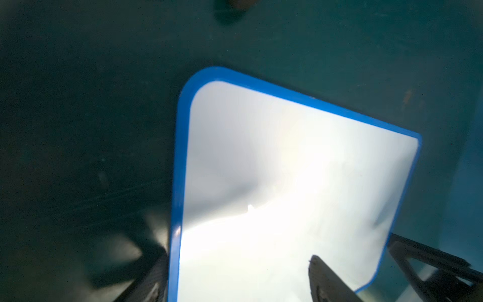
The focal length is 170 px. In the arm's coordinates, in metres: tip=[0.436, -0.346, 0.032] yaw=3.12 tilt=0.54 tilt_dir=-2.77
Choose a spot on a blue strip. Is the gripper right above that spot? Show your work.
Blue strip: pixel (213, 73)
Where the gripper would land: (227, 235)
Gap right in the picture: about -0.005 m
Gap up in the picture: about 0.089 m
Picture right, in the arm's axes = (cos(yaw), sin(yaw)) = (cos(3.12), sin(3.12)) = (-1.000, 0.022)
Picture up, in the arm's axes = (-sin(yaw), cos(yaw)) = (-0.022, -1.000)
Move = gap right * picture right + gap up * picture up = -0.005 * (-1.000, 0.022) + 0.089 * (-0.022, -1.000) = (0.003, -0.089) m
Target = tip + move = (0.436, -0.346) + (0.003, -0.089) = (0.439, -0.435) m
Distance to move = sqrt(0.003^2 + (-0.089)^2) = 0.089 m
Lined up (within 0.02 m)? 0.089 >= 0.02, so no
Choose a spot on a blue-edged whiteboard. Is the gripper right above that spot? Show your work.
Blue-edged whiteboard: pixel (292, 171)
Where the gripper would land: (227, 235)
Gap right in the picture: about 0.051 m
Gap up in the picture: about 0.033 m
Picture right, in the arm's axes = (cos(yaw), sin(yaw)) = (cos(3.12), sin(3.12)) = (-1.000, 0.022)
Picture up, in the arm's axes = (-sin(yaw), cos(yaw)) = (-0.022, -1.000)
Move = gap right * picture right + gap up * picture up = 0.051 * (-1.000, 0.022) + 0.033 * (-0.022, -1.000) = (-0.052, -0.032) m
Target = tip + move = (0.436, -0.346) + (-0.052, -0.032) = (0.384, -0.378) m
Distance to move = sqrt((-0.052)^2 + (-0.032)^2) = 0.061 m
Lined up (within 0.02 m)? 0.061 >= 0.02, so no
